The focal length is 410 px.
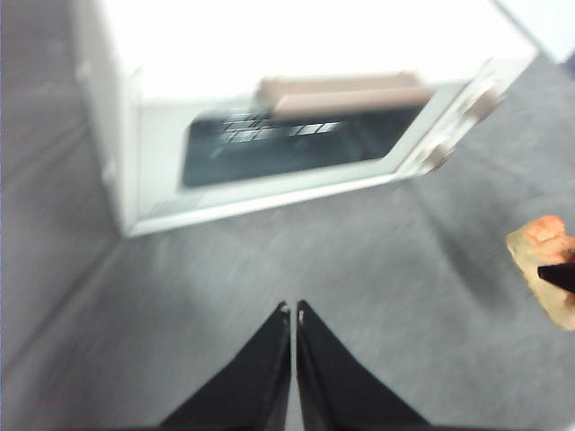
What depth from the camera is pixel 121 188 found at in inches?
11.78

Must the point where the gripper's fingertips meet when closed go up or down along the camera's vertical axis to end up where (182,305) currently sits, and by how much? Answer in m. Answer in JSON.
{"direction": "down", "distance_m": 0.051}

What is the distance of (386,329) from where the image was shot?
1.336 feet

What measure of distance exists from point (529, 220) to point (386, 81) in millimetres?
392

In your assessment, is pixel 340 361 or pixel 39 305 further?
pixel 39 305

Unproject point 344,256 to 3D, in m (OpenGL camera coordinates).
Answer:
(0.054, -0.044, -0.439)

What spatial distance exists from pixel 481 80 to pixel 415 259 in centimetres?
20.1

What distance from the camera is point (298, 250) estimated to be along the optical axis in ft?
1.391

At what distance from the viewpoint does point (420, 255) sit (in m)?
0.475

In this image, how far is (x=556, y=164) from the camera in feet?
2.211

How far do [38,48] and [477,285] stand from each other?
22.43 inches

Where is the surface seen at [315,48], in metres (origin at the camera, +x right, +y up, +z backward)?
(0.014, 0.110, -0.270)

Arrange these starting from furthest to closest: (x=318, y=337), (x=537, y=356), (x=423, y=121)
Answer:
(x=537, y=356) → (x=423, y=121) → (x=318, y=337)

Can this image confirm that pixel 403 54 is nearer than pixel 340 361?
No

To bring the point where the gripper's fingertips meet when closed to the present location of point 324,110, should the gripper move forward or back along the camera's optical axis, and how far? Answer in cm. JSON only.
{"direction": "forward", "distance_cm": 14.1}

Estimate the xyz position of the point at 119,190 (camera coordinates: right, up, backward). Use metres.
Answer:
(-0.133, 0.019, -0.312)

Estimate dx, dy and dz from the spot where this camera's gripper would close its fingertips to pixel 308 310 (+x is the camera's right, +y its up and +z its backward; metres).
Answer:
(0.004, 0.001, 0.023)

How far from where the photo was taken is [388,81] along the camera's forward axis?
301 mm

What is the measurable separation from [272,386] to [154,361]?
282 mm

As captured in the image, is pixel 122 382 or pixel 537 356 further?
pixel 537 356

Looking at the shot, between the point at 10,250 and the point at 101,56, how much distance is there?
18.4cm

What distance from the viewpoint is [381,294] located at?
16.86 inches

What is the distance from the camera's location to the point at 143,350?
326 millimetres

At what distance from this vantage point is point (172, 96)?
23.3 centimetres

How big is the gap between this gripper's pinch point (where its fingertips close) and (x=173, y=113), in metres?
0.161

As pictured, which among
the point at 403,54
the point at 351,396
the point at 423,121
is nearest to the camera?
the point at 351,396

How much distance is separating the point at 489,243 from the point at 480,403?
0.671 ft
